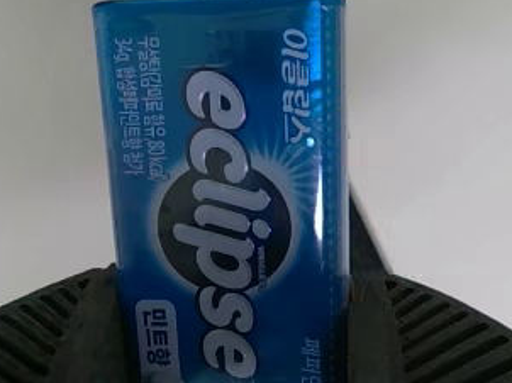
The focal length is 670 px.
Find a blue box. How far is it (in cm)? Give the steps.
Pixel: (221, 85)
Opposite edges: (115, 231), (347, 222)
Apparent span = √((347 − 115)² + (231 − 222)²) = 232 px
Physical span ≈ 3.6 cm
Depth = focal length × physical span ÷ apparent span = 670 × 3.6 ÷ 232 = 10.4 cm
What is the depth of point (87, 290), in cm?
10.8
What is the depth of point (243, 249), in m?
0.103
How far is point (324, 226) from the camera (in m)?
0.103
